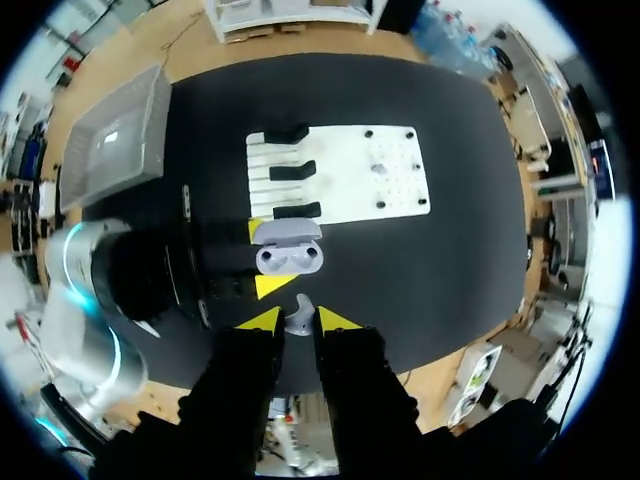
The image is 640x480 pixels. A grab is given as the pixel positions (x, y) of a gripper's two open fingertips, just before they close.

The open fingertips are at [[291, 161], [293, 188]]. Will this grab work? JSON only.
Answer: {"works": true}

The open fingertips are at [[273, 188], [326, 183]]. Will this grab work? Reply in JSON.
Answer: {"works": false, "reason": "slips"}

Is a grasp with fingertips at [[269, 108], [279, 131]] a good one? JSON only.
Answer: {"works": false, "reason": "finger_hits_object"}

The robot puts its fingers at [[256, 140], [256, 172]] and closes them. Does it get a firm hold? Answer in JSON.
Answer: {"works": false, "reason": "misses"}

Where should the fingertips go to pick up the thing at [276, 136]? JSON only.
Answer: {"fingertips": [[285, 126], [287, 151]]}

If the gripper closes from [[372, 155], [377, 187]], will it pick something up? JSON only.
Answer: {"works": true}

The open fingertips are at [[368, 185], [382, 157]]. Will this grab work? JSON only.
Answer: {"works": true}

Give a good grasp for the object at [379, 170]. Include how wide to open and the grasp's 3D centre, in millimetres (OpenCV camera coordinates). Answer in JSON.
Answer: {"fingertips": [[364, 181], [388, 163]], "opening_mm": 54, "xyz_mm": [109, -96, 308]}

